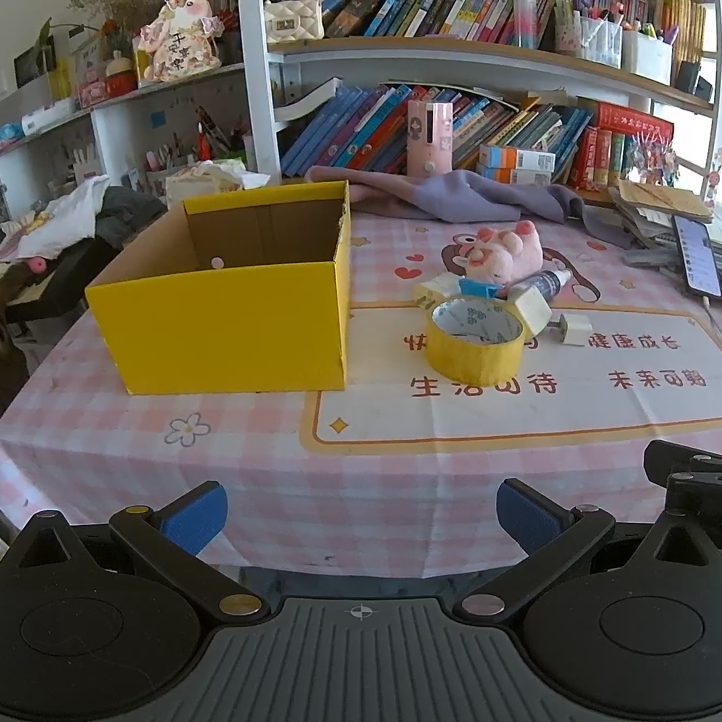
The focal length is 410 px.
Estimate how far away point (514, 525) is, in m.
0.120
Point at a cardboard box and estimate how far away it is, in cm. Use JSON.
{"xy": [261, 322], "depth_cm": 30.3}
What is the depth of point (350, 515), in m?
0.317
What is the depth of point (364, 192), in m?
0.639
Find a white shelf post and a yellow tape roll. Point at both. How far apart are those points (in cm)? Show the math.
White shelf post: at (255, 54), depth ≈ 52.7 cm
Yellow tape roll: at (459, 352), depth ≈ 33.6 cm
Difference across the image ≈ 60.5 cm
Depth difference = 52.7 - 33.6 = 19.1 cm
Distance = √(difference across the image² + depth difference²) = √(60.5² + 19.1²) = 63.4 cm
